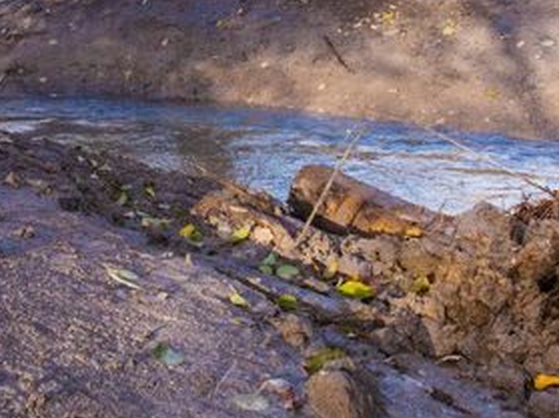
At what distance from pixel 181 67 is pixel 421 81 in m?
2.72

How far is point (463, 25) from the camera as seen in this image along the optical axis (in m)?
10.6

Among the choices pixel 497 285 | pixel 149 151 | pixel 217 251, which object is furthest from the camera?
pixel 149 151

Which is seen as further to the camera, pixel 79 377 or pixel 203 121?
pixel 203 121

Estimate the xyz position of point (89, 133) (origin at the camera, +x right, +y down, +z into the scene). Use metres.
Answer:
(-1.72, -0.69, 9.11)

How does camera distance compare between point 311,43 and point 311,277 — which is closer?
point 311,277

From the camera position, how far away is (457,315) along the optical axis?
389 centimetres

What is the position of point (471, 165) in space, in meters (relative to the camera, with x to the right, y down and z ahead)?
(1.49, -0.34, 7.82)

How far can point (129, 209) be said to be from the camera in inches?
203

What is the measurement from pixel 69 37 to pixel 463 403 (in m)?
9.24

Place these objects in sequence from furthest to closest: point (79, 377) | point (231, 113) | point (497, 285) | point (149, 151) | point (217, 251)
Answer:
point (231, 113)
point (149, 151)
point (217, 251)
point (497, 285)
point (79, 377)

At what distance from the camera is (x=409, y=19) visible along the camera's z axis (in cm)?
1086

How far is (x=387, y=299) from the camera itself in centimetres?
420

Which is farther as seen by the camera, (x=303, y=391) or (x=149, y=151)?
(x=149, y=151)

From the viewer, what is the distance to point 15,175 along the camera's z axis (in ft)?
17.3

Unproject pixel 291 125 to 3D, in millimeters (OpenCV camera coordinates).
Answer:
(112, -786, 9386)

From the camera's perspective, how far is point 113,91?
10.9 meters

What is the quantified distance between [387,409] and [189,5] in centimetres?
919

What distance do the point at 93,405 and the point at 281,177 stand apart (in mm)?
4539

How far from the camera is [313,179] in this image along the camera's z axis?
5.65m

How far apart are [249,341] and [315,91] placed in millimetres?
6942

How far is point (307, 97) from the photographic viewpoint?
1015 centimetres

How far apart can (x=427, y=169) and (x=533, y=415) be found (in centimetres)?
439
